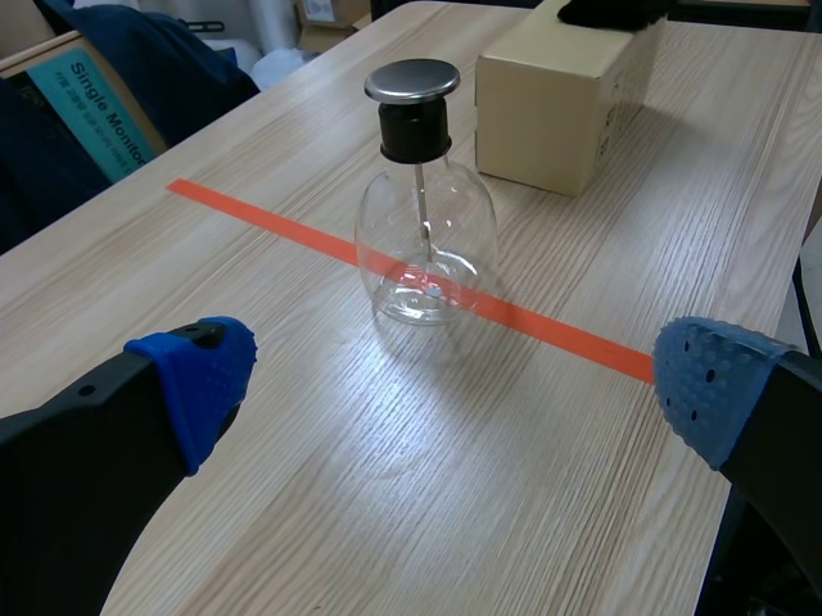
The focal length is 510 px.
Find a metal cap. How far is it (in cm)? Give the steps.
Pixel: (406, 82)
Opposite edges: (365, 82), (459, 82)
Size in pixels = 459 − 365 = 94 px
Real size ≈ 4.8 cm
Distance from the camera = focal length × real size ÷ size in pixels = 510 × 4.8 ÷ 94 = 26.0 cm
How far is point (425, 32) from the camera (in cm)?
68.8
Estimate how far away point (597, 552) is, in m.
0.242
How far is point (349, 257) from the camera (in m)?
0.403
